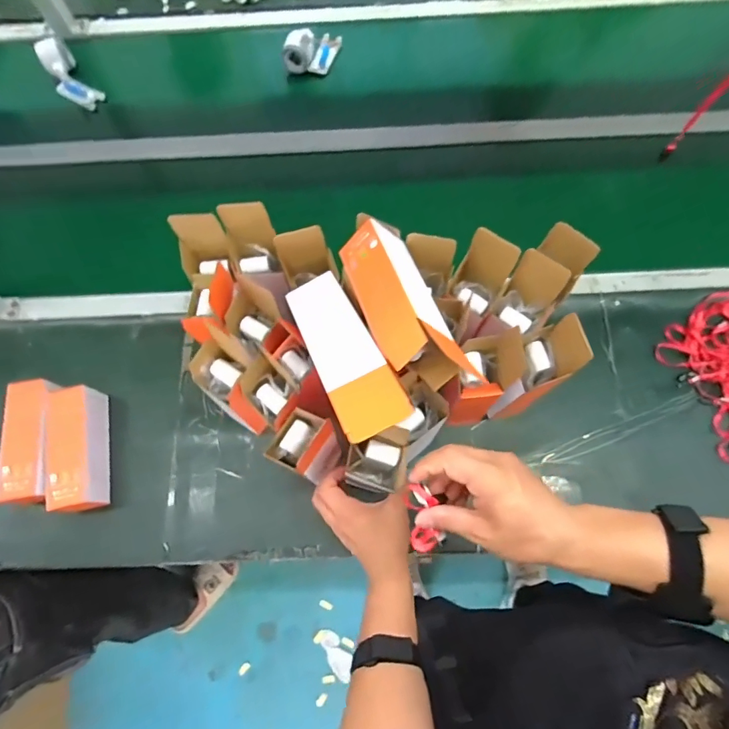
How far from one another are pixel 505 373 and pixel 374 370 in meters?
0.218

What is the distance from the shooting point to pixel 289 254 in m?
0.584

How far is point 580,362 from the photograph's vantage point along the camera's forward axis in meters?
0.516

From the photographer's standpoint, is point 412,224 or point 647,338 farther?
point 412,224

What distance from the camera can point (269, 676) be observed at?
129.5 cm

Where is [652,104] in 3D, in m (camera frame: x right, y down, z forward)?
(0.737, -0.665, 1.153)

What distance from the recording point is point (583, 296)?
2.575ft

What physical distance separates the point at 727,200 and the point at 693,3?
1.449ft

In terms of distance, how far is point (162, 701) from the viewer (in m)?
1.249

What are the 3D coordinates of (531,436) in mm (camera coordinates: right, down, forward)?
(262, 112, 706)

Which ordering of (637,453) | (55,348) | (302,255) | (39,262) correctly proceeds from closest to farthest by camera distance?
1. (302,255)
2. (637,453)
3. (55,348)
4. (39,262)

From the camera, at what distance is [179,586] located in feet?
3.828

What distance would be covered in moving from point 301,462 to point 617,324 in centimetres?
58.3

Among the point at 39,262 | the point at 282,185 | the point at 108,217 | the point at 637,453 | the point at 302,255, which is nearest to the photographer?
the point at 302,255

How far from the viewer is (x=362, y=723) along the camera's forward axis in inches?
14.95

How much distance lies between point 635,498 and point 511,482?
1.423 ft

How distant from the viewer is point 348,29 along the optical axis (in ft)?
3.820

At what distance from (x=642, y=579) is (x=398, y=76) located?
137.2 cm

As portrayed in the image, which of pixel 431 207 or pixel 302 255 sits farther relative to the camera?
pixel 431 207

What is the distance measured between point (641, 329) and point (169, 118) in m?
1.550

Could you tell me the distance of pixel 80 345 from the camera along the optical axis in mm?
766

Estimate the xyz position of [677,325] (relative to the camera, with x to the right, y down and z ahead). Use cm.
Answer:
(52.4, -6.5, 75.5)

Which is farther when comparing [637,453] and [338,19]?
[338,19]
